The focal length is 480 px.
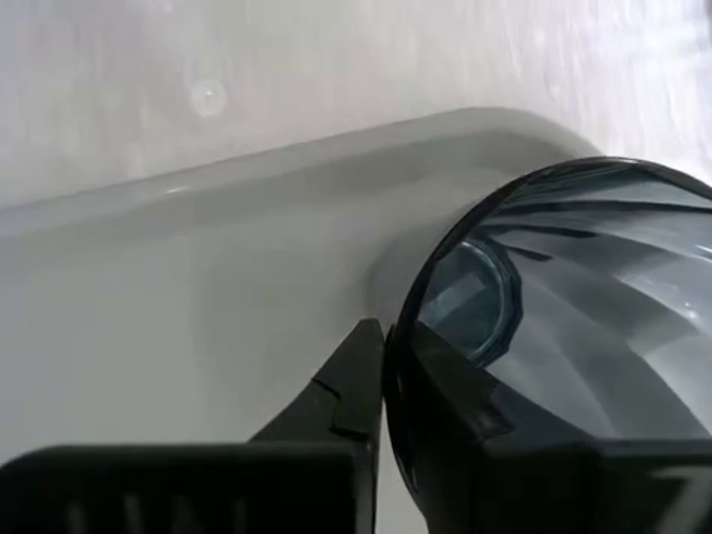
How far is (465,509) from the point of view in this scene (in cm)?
6.3

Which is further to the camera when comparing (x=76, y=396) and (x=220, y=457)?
(x=76, y=396)

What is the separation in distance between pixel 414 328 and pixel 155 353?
0.141 m

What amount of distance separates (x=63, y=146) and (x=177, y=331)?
0.089 meters

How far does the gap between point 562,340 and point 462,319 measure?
3.0 centimetres

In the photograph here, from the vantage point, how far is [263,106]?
20.2cm

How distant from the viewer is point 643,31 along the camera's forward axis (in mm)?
216

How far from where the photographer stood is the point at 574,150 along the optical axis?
211 millimetres

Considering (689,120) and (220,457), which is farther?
(689,120)

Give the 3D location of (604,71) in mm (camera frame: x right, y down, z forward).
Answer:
(111, -88, 215)

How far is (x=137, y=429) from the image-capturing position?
0.200 metres

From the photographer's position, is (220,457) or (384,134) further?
(384,134)

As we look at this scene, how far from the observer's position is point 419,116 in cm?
20.8

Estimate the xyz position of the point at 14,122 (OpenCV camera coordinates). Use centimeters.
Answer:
(-13.9, -5.9, 19.3)

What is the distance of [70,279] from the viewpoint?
0.196 meters

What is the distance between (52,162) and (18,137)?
0.055 ft

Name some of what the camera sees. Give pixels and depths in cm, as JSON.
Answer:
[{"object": "tray", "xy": [106, 341], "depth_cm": 19.8}]

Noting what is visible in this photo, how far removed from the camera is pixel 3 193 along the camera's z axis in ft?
0.635
